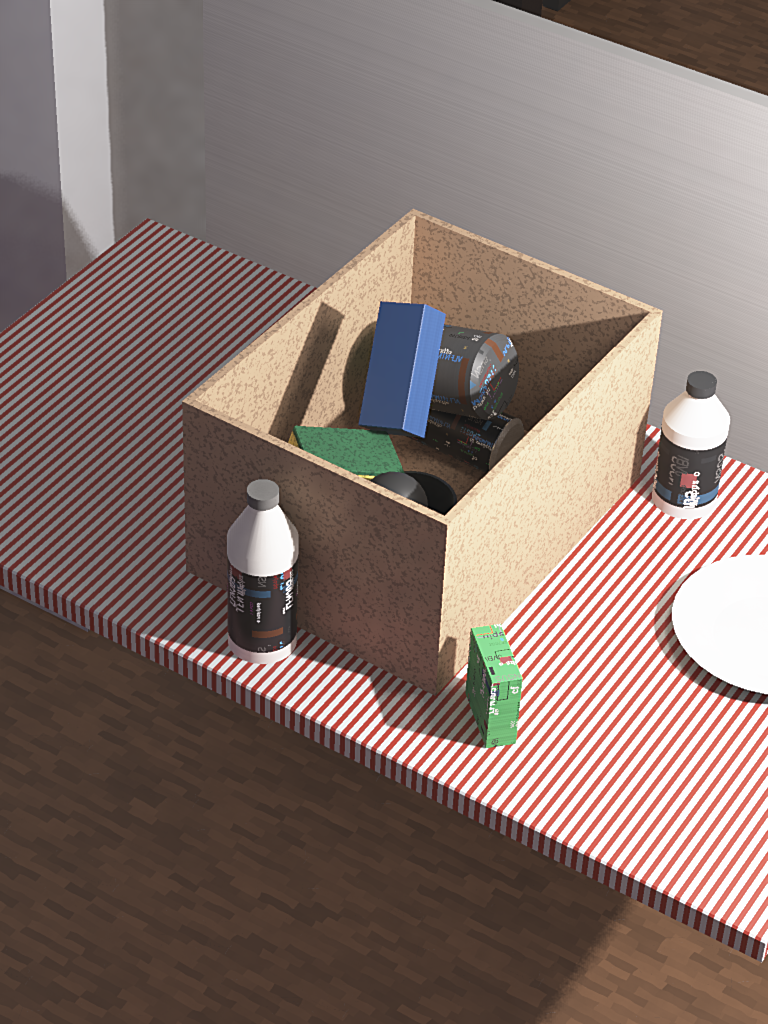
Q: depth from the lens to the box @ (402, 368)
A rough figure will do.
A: 2.4 meters
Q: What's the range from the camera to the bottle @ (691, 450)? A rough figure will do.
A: 2.5 meters
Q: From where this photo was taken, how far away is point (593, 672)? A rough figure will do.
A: 2.4 meters
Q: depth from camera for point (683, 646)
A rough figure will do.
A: 2.4 meters
